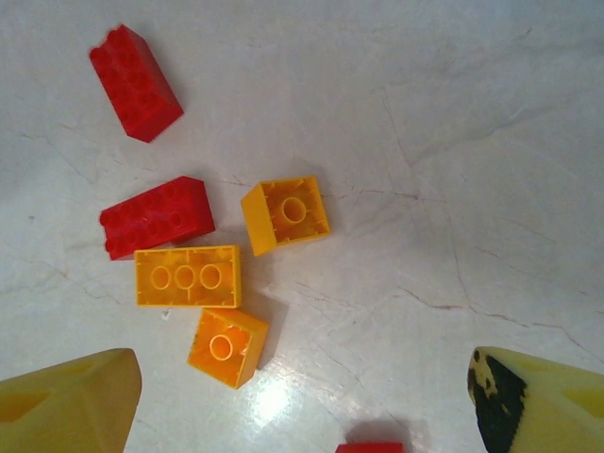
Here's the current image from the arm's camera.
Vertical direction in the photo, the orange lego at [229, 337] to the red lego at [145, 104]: up.
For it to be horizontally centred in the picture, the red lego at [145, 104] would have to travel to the right.
